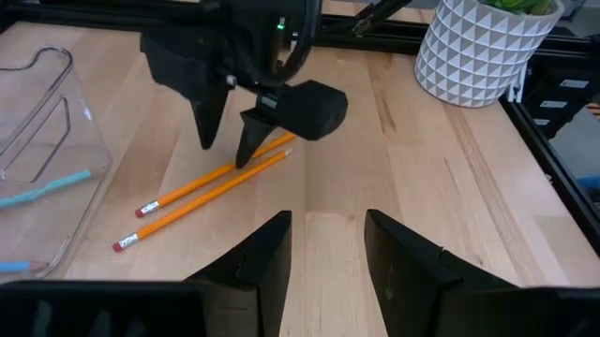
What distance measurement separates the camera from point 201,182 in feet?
0.96

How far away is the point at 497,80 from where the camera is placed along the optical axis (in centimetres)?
37.3

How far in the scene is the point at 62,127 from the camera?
12.83 inches

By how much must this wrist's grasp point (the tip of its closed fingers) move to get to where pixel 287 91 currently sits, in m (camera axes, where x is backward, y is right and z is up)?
(-0.125, -0.022, 0.081)

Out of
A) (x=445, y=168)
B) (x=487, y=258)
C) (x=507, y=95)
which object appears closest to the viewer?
(x=487, y=258)

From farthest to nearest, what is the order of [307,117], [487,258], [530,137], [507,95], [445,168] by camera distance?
[507,95] > [530,137] > [445,168] > [487,258] > [307,117]

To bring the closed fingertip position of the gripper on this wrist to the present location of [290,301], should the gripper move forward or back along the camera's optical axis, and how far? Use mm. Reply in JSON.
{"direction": "forward", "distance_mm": 124}

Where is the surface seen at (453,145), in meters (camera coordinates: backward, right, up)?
(-0.363, 0.181, 0.031)

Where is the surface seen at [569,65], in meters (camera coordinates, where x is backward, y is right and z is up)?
(-0.494, 0.438, 0.176)

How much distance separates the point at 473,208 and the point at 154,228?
30.5 cm

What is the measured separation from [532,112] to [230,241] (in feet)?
1.96

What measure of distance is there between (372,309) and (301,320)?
0.185ft

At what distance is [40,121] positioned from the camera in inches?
12.95

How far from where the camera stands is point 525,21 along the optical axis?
317 millimetres

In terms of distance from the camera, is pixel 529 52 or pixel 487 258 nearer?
pixel 487 258

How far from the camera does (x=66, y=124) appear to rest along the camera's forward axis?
0.33m

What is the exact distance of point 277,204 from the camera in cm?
28.8

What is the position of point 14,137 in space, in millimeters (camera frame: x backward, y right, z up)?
(-313, -300, 36)

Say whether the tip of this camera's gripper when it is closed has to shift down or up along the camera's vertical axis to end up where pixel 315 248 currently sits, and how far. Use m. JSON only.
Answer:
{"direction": "down", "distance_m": 0.048}

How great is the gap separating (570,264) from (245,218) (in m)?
0.30

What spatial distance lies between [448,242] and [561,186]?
17.1 cm

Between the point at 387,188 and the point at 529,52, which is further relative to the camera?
the point at 529,52

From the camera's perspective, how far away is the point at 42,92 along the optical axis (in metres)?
0.36

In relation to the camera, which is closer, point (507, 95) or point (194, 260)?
point (194, 260)

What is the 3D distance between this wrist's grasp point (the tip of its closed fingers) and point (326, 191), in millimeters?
194

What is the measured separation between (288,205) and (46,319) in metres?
0.26

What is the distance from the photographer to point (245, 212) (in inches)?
11.04
